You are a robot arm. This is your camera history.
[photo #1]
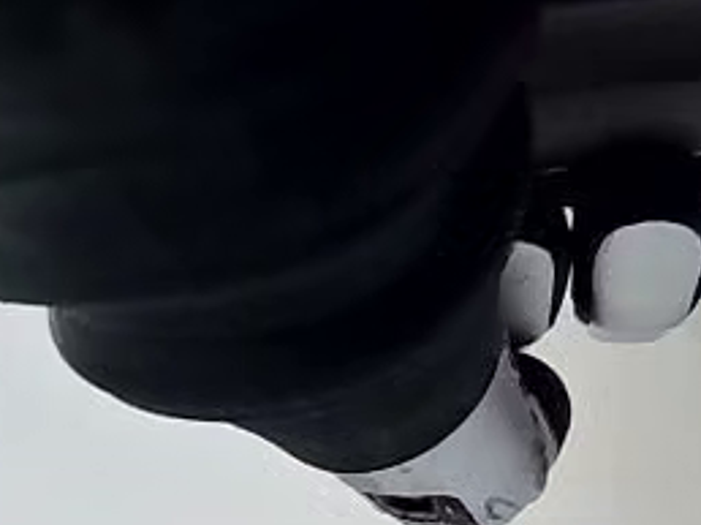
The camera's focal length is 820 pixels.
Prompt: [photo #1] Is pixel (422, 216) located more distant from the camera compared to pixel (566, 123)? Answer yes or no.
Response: no

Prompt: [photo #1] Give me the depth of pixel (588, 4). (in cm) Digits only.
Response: 11.2

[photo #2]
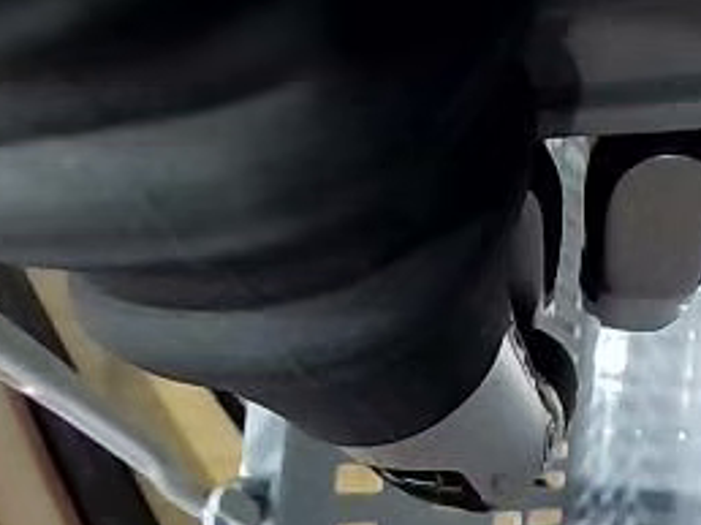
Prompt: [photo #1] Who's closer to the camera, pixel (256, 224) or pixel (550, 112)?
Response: pixel (256, 224)

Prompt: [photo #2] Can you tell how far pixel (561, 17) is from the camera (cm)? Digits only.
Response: 7.1

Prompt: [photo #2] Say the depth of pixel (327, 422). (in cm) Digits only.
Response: 7.9

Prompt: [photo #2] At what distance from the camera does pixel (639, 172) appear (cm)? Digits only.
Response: 8.5

